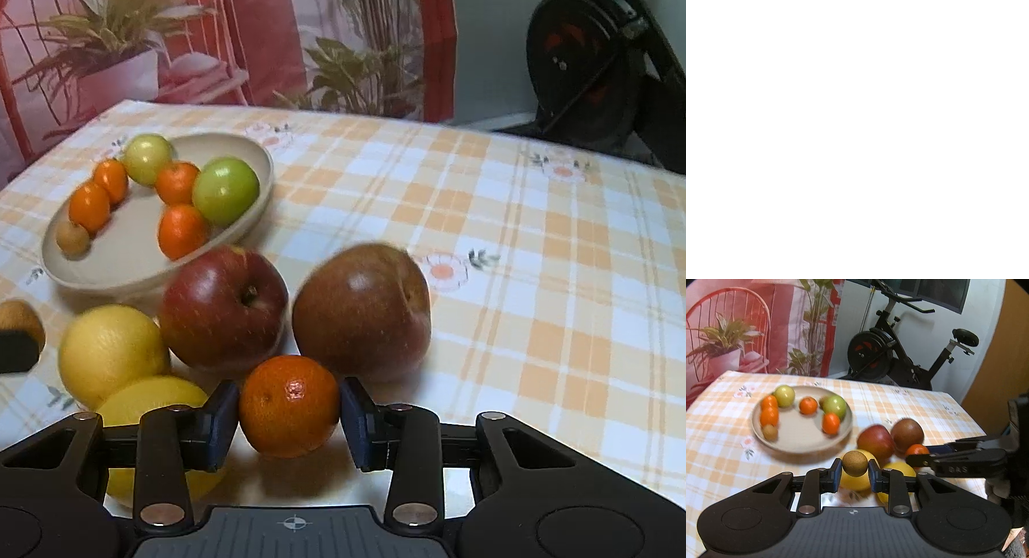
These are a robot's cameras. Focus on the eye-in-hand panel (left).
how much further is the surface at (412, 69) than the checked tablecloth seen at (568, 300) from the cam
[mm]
Roughly 638 millimetres.
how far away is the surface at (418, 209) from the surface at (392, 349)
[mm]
Roughly 152 millimetres.
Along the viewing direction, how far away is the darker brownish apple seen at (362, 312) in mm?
Roughly 171 millimetres.
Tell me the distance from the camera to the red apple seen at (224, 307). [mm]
Roughly 185 millimetres.
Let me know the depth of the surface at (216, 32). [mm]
Roughly 629 millimetres.
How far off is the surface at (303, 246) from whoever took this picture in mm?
Roughly 282 millimetres.
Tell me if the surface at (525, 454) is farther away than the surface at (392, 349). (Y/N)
N.
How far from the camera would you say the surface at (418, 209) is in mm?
Roughly 298 millimetres.
